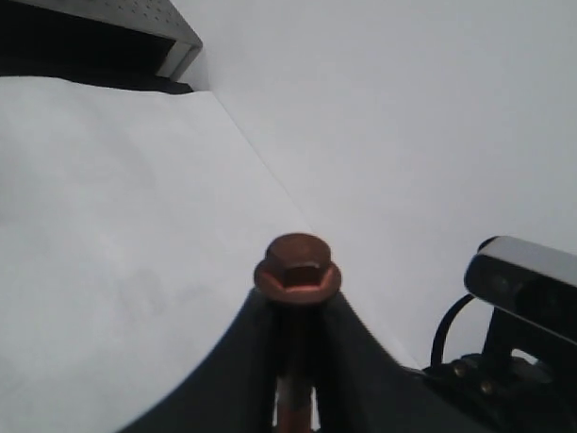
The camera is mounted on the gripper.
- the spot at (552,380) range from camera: 22.2 cm
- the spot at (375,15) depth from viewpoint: 60.9 cm
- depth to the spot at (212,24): 73.0 cm
